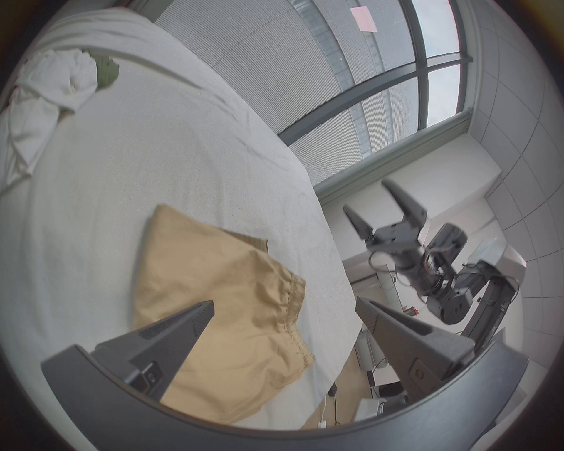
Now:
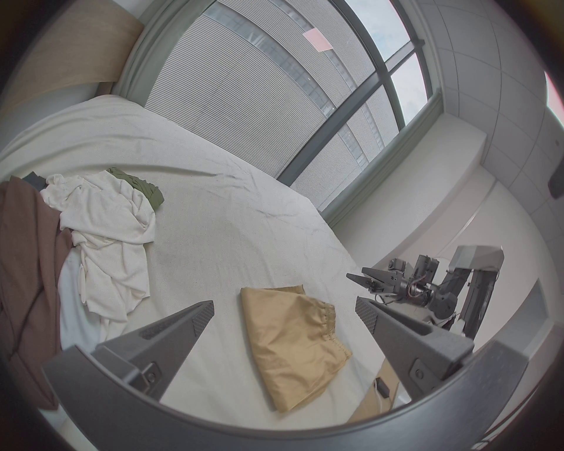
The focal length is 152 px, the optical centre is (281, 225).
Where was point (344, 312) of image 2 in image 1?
[313, 296]
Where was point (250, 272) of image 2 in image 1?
[190, 195]
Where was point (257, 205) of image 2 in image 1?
[241, 137]
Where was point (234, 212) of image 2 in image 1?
[206, 126]
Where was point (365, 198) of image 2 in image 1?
[362, 187]
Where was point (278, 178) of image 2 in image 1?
[278, 134]
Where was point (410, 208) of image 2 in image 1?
hidden
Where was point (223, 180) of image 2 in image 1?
[208, 97]
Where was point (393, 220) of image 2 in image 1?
[383, 217]
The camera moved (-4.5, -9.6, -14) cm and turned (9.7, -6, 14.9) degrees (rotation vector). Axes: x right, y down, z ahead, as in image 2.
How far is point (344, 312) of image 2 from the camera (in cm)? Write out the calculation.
Same point in image 1: (313, 296)
Lens distortion: too large to triangulate
Estimated depth ≈ 50.7 cm
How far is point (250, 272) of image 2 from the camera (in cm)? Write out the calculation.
Same point in image 1: (190, 195)
Lens distortion: too large to triangulate
Estimated depth ≈ 37.5 cm
